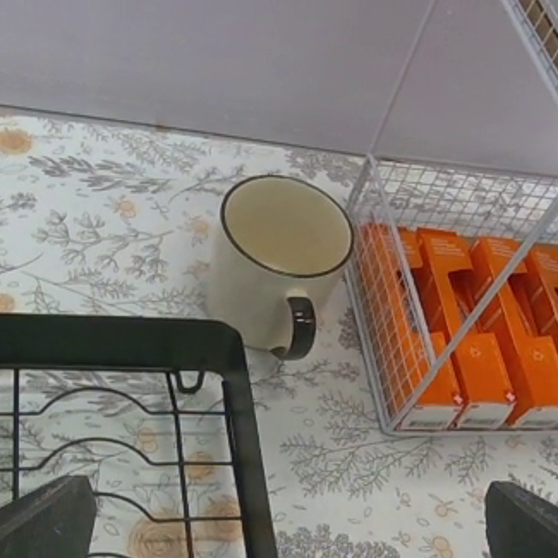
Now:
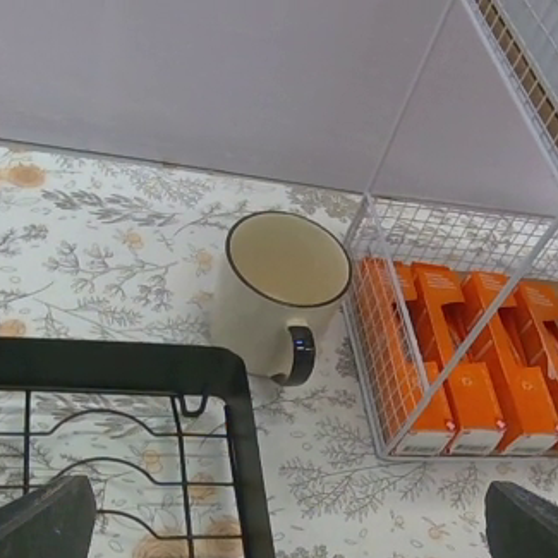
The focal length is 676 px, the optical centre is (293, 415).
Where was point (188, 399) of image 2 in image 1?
[184, 374]
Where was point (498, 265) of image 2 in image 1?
[508, 229]
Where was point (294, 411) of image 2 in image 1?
[295, 385]
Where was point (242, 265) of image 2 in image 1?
[239, 233]
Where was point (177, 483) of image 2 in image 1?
[174, 463]
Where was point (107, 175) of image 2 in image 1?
[97, 140]
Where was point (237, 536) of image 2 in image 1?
[237, 517]
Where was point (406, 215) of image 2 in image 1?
[411, 178]
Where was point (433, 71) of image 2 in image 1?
[439, 23]
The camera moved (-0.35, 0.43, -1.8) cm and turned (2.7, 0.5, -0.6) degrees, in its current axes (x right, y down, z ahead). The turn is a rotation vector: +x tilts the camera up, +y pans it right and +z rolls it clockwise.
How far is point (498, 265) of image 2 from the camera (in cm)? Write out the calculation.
Match in image 1: (508, 229)
Lens distortion: small
Corrected for the turn = (508, 229) rotated by (-2.7, -0.5, 0.6) degrees = (501, 265)
Parallax in x = 501 - 498 = 3 px, too small to triangulate
Estimated depth ~ 65.8 cm
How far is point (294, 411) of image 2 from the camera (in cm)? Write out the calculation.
Match in image 1: (295, 385)
Lens distortion: small
Corrected for the turn = (295, 385) rotated by (-2.7, -0.5, 0.6) degrees = (289, 417)
Parallax in y = 417 - 411 = 6 px, too small to triangulate
Estimated depth ~ 49.3 cm
